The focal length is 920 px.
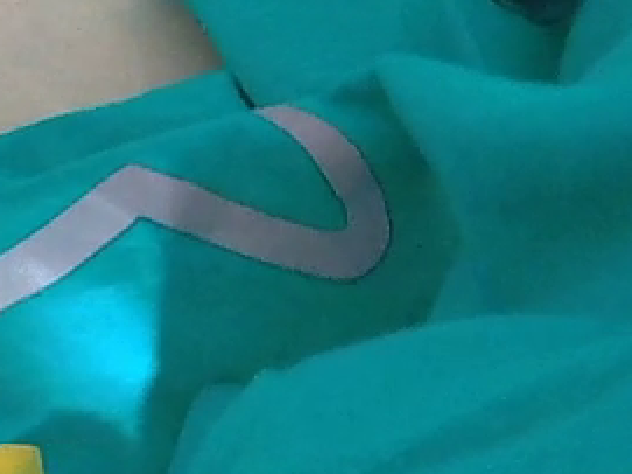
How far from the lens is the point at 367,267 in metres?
0.226

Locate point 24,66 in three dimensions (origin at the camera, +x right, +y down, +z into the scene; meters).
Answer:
(-0.088, -0.051, 0.267)

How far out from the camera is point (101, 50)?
27.7 centimetres

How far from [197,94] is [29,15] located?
65mm

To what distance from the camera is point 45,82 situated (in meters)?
0.267

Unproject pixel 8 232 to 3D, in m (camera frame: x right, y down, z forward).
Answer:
(-0.066, -0.001, 0.190)

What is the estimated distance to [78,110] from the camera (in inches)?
10.52

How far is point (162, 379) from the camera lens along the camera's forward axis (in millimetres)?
207

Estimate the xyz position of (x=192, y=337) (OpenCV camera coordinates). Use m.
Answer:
(-0.028, 0.022, 0.207)

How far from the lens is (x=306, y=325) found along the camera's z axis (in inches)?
8.63

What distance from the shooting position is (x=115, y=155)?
0.202m

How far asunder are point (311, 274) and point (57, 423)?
68 millimetres

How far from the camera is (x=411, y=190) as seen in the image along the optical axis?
228 millimetres

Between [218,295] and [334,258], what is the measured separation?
1.23 inches

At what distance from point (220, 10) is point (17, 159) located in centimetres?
7.3

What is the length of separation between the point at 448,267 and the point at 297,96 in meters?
0.066

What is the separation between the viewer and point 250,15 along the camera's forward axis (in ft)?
0.858
